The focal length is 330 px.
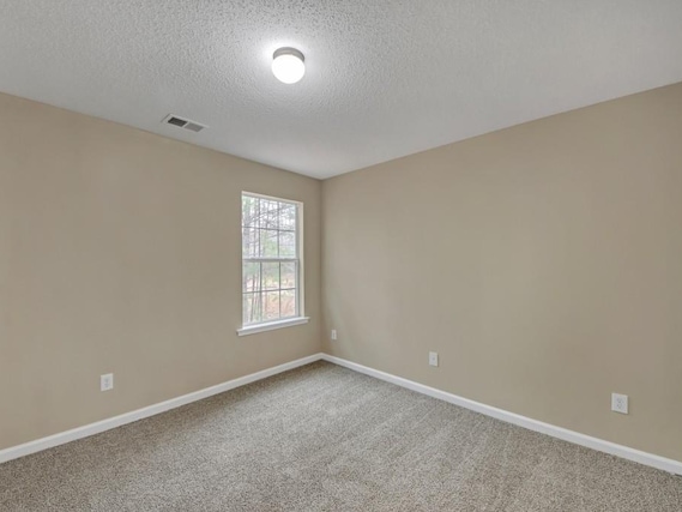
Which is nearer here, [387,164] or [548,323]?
[548,323]

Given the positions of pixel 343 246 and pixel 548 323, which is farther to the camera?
pixel 343 246

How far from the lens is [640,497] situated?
1871 millimetres

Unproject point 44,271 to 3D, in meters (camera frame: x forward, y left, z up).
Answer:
(2.25, 2.10, -0.11)

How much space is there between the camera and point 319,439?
2.43 m

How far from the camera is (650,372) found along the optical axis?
2144 mm

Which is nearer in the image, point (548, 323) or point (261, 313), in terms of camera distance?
point (548, 323)

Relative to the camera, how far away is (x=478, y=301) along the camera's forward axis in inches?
115

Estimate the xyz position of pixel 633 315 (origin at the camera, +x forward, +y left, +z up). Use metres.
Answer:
(2.20, -1.90, -0.39)

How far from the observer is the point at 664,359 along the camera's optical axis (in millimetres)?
2103

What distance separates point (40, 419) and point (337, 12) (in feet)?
10.3

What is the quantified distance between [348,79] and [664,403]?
2.80 m

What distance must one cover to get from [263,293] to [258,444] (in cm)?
172

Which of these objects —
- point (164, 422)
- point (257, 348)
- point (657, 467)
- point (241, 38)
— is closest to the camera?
point (241, 38)

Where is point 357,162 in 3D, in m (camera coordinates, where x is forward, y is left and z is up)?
(3.65, -0.18, 1.04)

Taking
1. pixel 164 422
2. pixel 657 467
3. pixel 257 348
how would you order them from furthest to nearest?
pixel 257 348 > pixel 164 422 > pixel 657 467

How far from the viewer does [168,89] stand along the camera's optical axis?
82.4 inches

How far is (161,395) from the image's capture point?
283 cm

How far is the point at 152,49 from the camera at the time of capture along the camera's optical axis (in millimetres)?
1699

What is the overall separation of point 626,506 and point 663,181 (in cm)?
189

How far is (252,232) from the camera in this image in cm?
367

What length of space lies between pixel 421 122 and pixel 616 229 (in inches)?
60.8

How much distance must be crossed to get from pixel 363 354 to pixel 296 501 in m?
2.11
